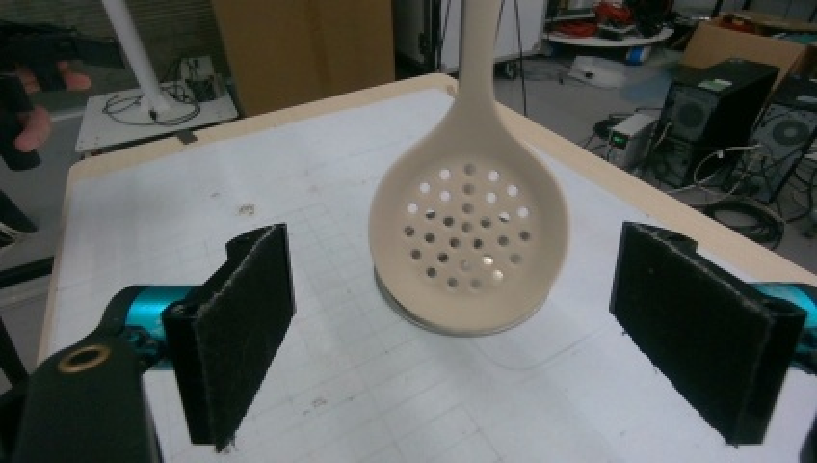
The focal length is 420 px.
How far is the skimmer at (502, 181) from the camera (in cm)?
24.6
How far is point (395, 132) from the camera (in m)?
0.558
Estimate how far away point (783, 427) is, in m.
0.246
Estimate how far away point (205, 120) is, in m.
1.922
